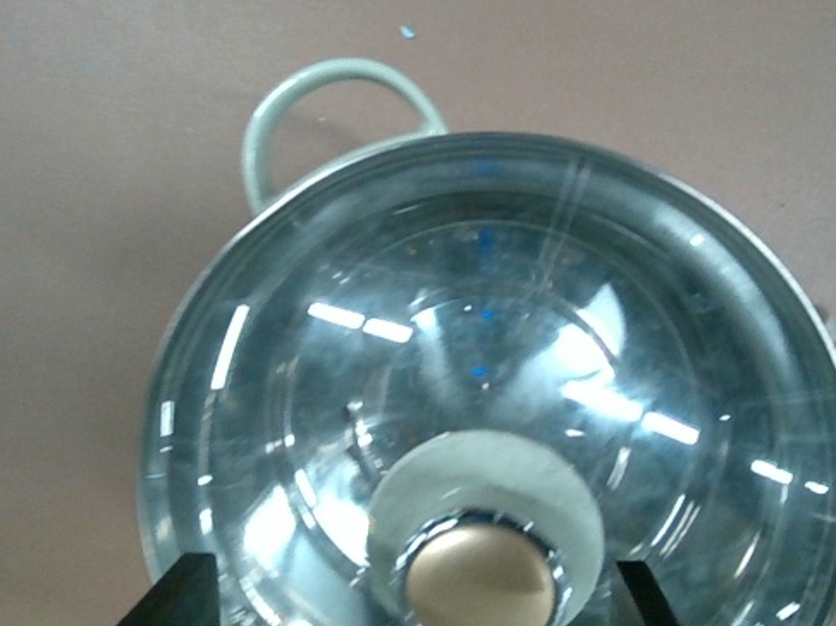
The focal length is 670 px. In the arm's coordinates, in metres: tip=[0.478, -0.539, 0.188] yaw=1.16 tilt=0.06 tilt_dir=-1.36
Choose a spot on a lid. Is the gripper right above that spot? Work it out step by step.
Lid: pixel (489, 368)
Going straight down, the gripper lands at: (417, 589)
Error right in the picture ≈ 0.018 m
Error up in the picture ≈ 0.030 m
Picture right, in the arm's axes = (cos(yaw), sin(yaw)) = (cos(1.16), sin(1.16)) = (0.399, 0.917)
Picture up, in the arm's axes = (-sin(yaw), cos(yaw)) = (-0.917, 0.399)
Move = error right × picture right + error up × picture up = 0.018 × (0.399, 0.917) + 0.030 × (-0.917, 0.399) = (-0.020, 0.028) m
New position = tip + move = (0.478, -0.539) + (-0.020, 0.028) = (0.458, -0.511) m
Length of the move = √((-0.020)² + 0.028²) = 0.034 m
Lined up (within 0.02 m)? 0.034 ≥ 0.02, so no
